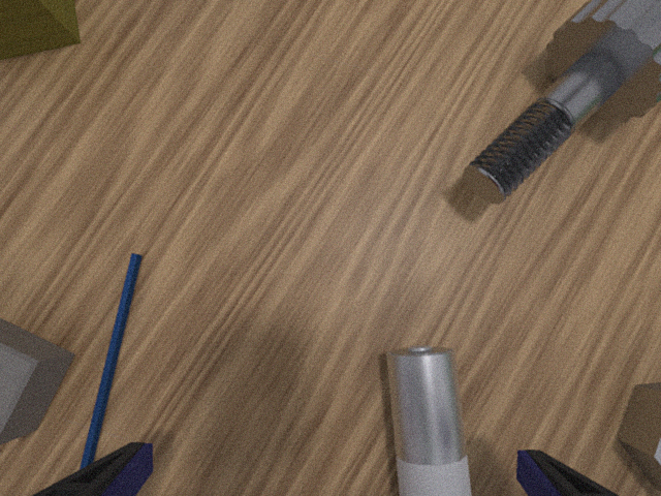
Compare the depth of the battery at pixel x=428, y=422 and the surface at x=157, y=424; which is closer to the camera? the battery at pixel x=428, y=422
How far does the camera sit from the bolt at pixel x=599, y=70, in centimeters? 12.8 cm
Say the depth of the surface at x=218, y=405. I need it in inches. 5.6 in
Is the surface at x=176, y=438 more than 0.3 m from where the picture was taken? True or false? false
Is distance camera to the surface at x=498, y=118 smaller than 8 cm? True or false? false
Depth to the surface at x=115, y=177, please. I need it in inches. 6.0 in
